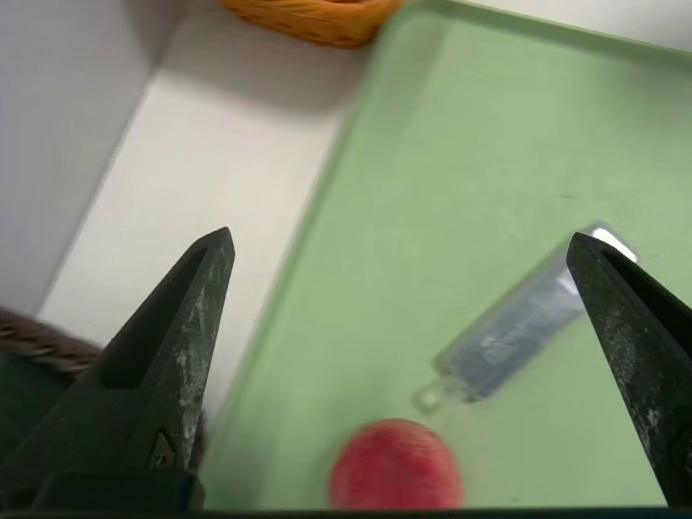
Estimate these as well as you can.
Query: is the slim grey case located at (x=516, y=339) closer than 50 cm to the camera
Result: Yes
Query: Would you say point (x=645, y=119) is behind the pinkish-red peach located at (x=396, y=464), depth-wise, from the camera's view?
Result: Yes
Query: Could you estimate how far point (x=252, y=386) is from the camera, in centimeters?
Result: Approximately 30.3 cm
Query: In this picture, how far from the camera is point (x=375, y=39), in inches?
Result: Approximately 13.3 in
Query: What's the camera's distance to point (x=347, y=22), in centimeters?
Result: Approximately 30.5 cm
